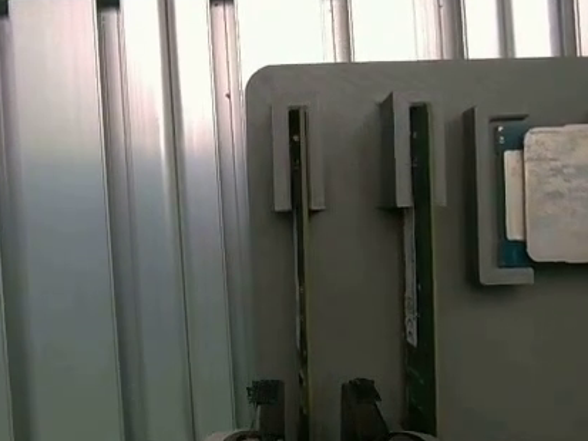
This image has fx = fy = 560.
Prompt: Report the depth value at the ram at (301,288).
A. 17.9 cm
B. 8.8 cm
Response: A

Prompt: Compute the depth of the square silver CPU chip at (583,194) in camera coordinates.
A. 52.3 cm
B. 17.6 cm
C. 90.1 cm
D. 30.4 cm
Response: B

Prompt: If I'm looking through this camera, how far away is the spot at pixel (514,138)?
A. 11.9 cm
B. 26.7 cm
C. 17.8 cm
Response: C

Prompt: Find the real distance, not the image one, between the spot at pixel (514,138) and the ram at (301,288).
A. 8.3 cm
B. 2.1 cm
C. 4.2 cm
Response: A

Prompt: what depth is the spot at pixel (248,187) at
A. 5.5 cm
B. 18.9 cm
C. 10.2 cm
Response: B

